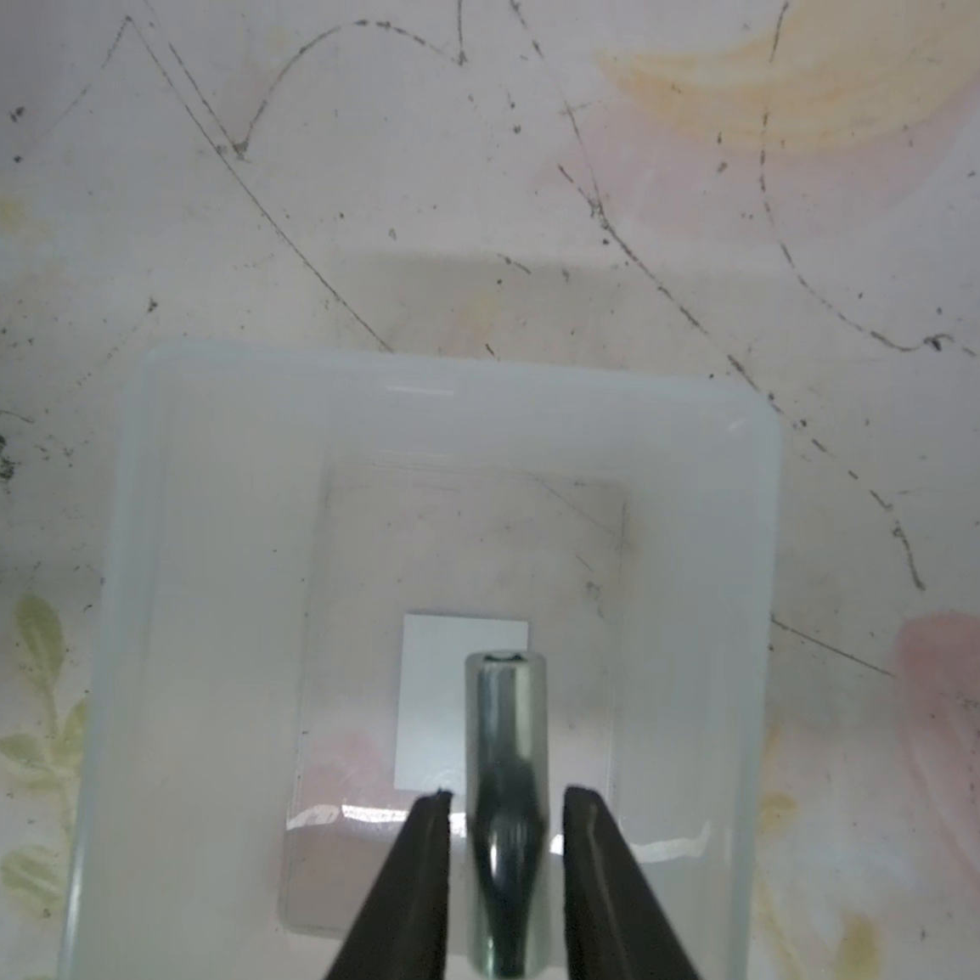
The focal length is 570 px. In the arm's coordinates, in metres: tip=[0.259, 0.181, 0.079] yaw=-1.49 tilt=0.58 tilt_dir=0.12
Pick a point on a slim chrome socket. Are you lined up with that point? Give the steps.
Slim chrome socket: at (506, 749)
Where the gripper would land: (503, 823)
Error right in the image ≈ 0.000 m
Error up in the image ≈ 0.014 m
Image right, in the arm's axes = (cos(yaw), sin(yaw)) = (cos(-1.49), sin(-1.49)) = (0.081, -0.997)
Image up, in the arm's axes = (-sin(yaw), cos(yaw)) = (0.997, 0.081)
Move = error right · image right + error up · image up = 0.000 · (0.081, -0.997) + 0.014 · (0.997, 0.081) = (0.014, 0.001) m
New position = tip + move = (0.259, 0.181) + (0.014, 0.001) = (0.273, 0.182) m
Length of the move = √(0.014² + 0.001²) = 0.014 m
Lined up (within 0.02 m)? 0.014 < 0.02, so yes
